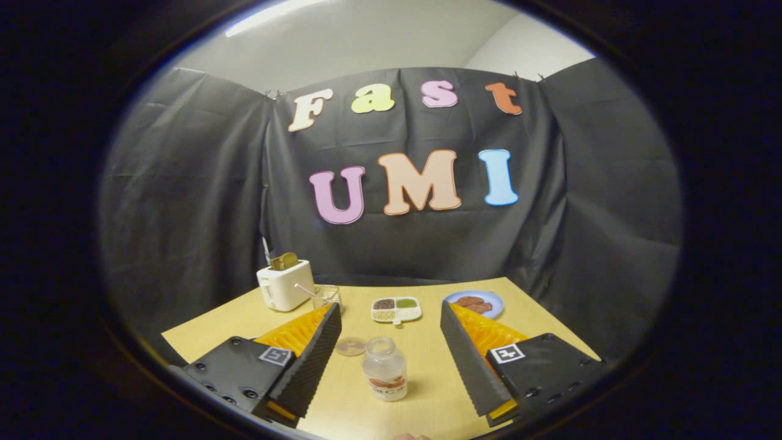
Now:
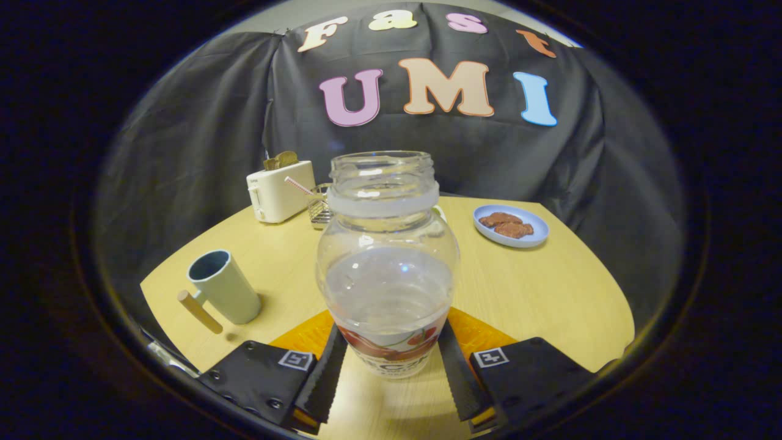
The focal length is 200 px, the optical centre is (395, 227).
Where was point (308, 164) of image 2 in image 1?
[307, 264]
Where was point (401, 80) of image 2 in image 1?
[381, 179]
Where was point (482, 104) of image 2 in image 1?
[450, 197]
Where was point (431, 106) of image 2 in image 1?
[407, 206]
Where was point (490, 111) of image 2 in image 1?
[457, 202]
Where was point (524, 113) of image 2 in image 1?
[488, 198]
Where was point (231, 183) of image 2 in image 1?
[235, 266]
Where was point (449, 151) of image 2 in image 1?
[424, 244]
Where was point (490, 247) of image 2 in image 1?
hidden
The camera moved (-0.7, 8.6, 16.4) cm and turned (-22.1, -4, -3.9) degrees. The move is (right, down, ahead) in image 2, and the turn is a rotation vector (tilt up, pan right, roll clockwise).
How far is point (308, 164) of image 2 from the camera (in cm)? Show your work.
Match in image 1: (307, 264)
Lens distortion: too large to triangulate
Depth by eye ~ 58.6 cm
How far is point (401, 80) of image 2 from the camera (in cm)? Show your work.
Match in image 1: (381, 179)
Lens distortion: too large to triangulate
Depth by eye ~ 56.8 cm
